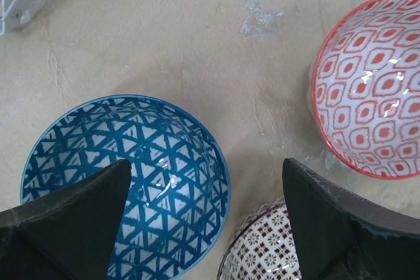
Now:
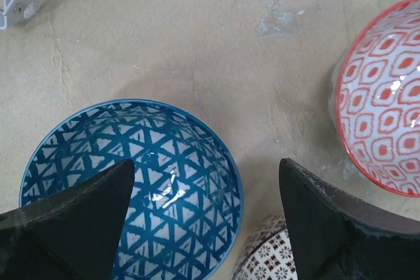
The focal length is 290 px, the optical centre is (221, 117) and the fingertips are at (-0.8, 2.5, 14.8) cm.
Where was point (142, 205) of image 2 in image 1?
[136, 198]
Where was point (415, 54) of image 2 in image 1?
[386, 50]
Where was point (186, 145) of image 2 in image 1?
[177, 139]
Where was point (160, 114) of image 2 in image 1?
[151, 109]
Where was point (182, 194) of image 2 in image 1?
[174, 186]
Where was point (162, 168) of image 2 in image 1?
[154, 162]
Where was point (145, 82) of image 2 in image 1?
[137, 82]
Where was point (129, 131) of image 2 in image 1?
[122, 127]
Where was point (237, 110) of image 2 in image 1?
[224, 106]
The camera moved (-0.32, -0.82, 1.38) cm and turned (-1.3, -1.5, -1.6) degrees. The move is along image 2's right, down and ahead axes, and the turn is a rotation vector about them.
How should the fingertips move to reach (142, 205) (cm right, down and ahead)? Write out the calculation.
Same point in image 1: (136, 198)
Lens distortion: small
Corrected for the turn = (136, 198) rotated by (1.3, 1.5, 1.6) degrees = (143, 188)
Disparity in y = 188 - 205 = -17 px
Pixels from centre = 188 - 117 = 71 px
Depth = (focal length × move down - pixels from centre × move ahead) / disparity = (290 × (-0.82) - 71 × 1.38) / (-17) = (-237.8 - 97.98) / (-17) = -335.78 / (-17) = 19.8 cm
Right of the camera = (x - centre x) × depth / focal length = (142 - 221) × 19.8 / 290 = -5.4 cm
Down from the camera = (y - centre y) × depth / focal length = (205 - 117) × 19.8 / 290 = 6.0 cm
Offset = (right, down, depth) - fingertips = (-5.4, 6.0, 19.8) - (-0.8, 2.5, 14.8) = (-4.6, 3.5, 5.0) cm
Between the fingers? no
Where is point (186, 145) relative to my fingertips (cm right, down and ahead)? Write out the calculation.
Same point in image 1: (177, 139)
Lens distortion: small
Corrected for the turn = (177, 139) rotated by (1.3, 1.5, 1.6) degrees = (184, 131)
Disparity in y = 131 - 145 = -14 px
Pixels from centre = 131 - 117 = 14 px
Depth = (focal length × move down - pixels from centre × move ahead) / disparity = (290 × (-0.82) - 14 × 1.38) / (-14) = (-237.8 - 19.32) / (-14) = -257.12 / (-14) = 18.4 cm
Right of the camera = (x - centre x) × depth / focal length = (186 - 221) × 18.4 / 290 = -2.2 cm
Down from the camera = (y - centre y) × depth / focal length = (145 - 117) × 18.4 / 290 = 1.8 cm
Offset = (right, down, depth) - fingertips = (-2.2, 1.8, 18.4) - (-0.8, 2.5, 14.8) = (-1.4, -0.7, 3.6) cm
Between the fingers? no
